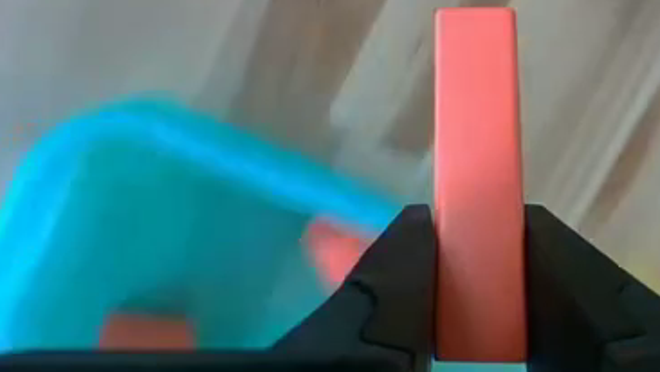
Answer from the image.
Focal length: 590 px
Distance between the spot at pixel <541, 125> and the red block located at <475, 148> please
I need it in millimeters.
164
Depth of the spot at pixel <161, 338> from the viewer? I need it in millimeters.
226
How long would a straight line from the spot at pixel <395, 284> to the spot at pixel <586, 293> be? I need it in millimeters.
24
What's the camera depth reading for the red block located at <475, 148>? I need it in millimeters.
90
How far from the camera would you say the spot at pixel <395, 284> is? I need it in millimeters.
74
Compute the depth of the spot at pixel <271, 65> in camera coordinates. I need it in millimeters.
206
